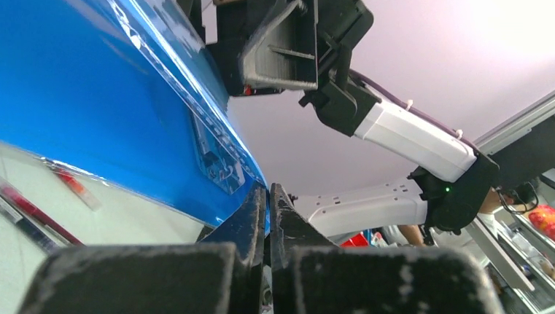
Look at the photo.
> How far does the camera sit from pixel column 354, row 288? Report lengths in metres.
Around 0.032 metres.
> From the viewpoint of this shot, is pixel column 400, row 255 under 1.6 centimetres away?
no
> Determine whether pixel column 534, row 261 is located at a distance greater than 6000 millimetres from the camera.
no
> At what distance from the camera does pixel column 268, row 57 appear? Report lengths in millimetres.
Depth: 204 millimetres.
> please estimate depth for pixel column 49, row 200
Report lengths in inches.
Maybe 13.8 inches.
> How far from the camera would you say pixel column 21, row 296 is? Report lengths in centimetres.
I'd estimate 27.6 centimetres.
